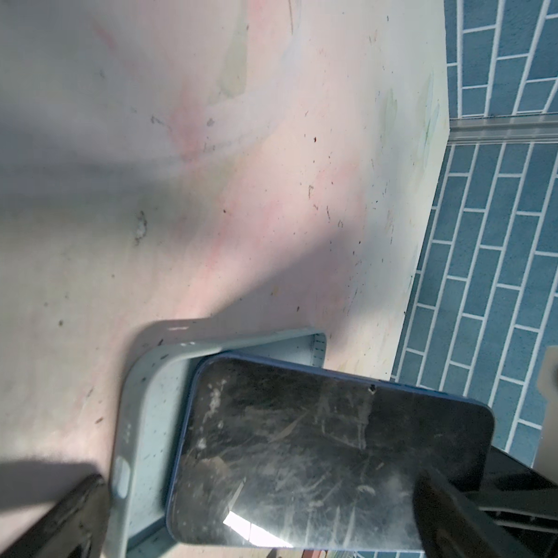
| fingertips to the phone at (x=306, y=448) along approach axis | 2.5 centimeters |
